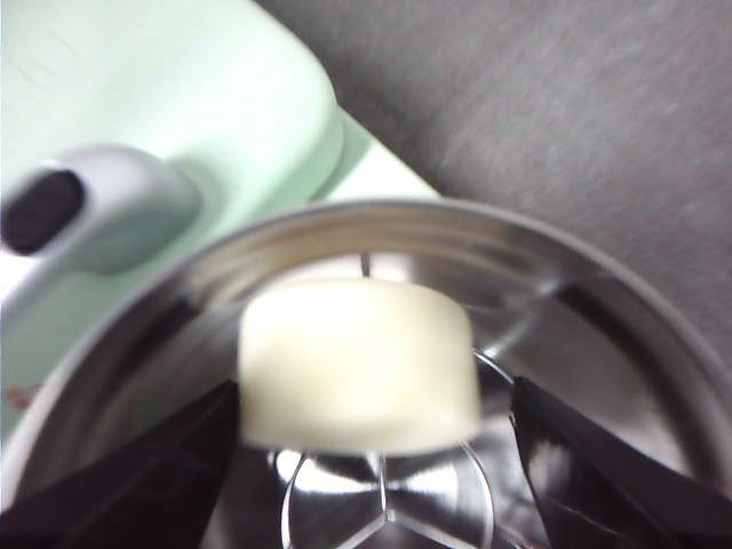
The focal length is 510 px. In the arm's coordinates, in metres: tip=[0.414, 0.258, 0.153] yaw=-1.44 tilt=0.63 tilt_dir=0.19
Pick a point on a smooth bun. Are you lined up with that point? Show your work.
Smooth bun: at (356, 360)
Where the gripper would land if lowered straight down: (379, 396)
Gap right in the picture ≈ -0.005 m
Gap up in the picture ≈ 0.007 m
Picture right, in the arm's axes = (cos(yaw), sin(yaw)) = (cos(-1.44), sin(-1.44)) = (0.130, -0.991)
Picture up, in the arm's axes = (-sin(yaw), cos(yaw)) = (0.991, 0.130)
Move = gap right × picture right + gap up × picture up = -0.005 × (0.130, -0.991) + 0.007 × (0.991, 0.130) = (0.006, 0.006) m
Target = tip + move = (0.414, 0.258) + (0.006, 0.006) = (0.420, 0.264) m
Distance to move = √(0.006² + 0.006²) = 0.008 m
Lined up (within 0.02 m)? 0.008 < 0.02, so yes
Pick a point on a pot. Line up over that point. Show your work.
Pot: at (458, 223)
Where the gripper would land if lowered straight down: (379, 396)
Gap right in the picture ≈ 0.017 m
Gap up in the picture ≈ 0.035 m
Picture right, in the arm's axes = (cos(yaw), sin(yaw)) = (cos(-1.44), sin(-1.44)) = (0.130, -0.991)
Picture up, in the arm's axes = (-sin(yaw), cos(yaw)) = (0.991, 0.130)
Move = gap right × picture right + gap up × picture up = 0.017 × (0.130, -0.991) + 0.035 × (0.991, 0.130) = (0.037, -0.012) m
Target = tip + move = (0.414, 0.258) + (0.037, -0.012) = (0.451, 0.246) m
Distance to move = √(0.037² + (-0.012)²) = 0.039 m
Lined up to begin with (within 0.02 m)? 0.039 ≥ 0.02, so no
